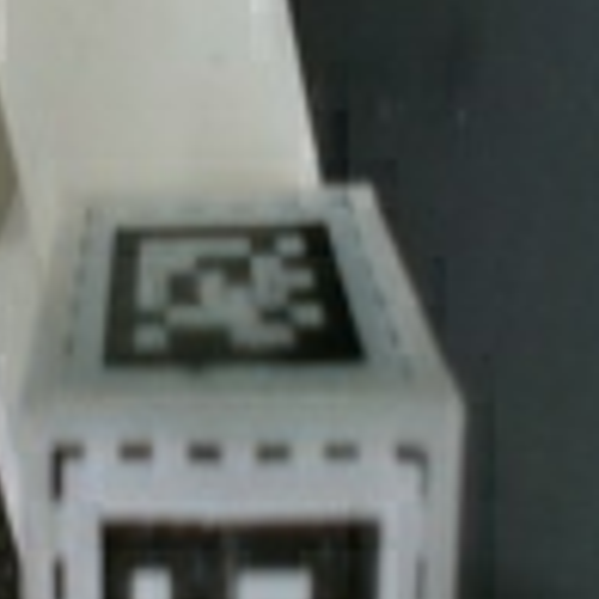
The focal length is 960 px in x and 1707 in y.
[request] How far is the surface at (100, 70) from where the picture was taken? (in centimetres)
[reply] 10.1 centimetres
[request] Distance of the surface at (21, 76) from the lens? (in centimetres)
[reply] 9.9 centimetres
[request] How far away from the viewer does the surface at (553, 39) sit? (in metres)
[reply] 0.207 metres
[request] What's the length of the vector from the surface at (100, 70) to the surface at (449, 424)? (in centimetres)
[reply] 5.0 centimetres
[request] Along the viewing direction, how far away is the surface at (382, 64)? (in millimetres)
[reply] 204 millimetres
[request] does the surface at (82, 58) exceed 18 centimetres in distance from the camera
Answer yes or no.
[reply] no
